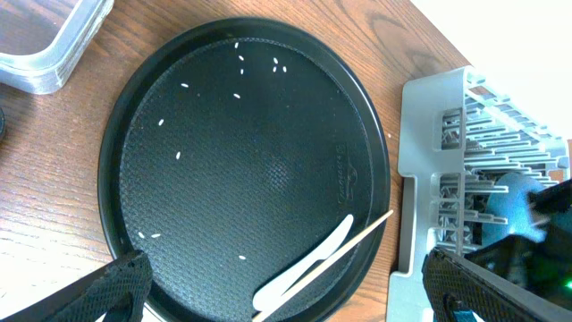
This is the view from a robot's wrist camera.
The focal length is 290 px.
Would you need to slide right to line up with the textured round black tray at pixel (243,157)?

no

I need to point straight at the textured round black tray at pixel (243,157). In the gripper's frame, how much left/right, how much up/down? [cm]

In the gripper's own frame, pointing the fingers straight at the textured round black tray at pixel (243,157) calls for a shift of 4.9 cm left and 6.5 cm down.

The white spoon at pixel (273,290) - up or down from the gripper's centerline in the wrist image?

Head down to aim at the white spoon at pixel (273,290).

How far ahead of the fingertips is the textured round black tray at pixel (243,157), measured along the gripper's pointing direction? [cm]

21.9 cm.

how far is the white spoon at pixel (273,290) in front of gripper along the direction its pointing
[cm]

I'd say 15.7 cm.

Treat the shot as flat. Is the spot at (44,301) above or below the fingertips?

The spot at (44,301) appears below the fingertips in the shot.

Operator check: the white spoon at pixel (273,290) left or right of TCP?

Should be left.

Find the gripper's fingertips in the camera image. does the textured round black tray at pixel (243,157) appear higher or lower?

The textured round black tray at pixel (243,157) is higher in the camera image.

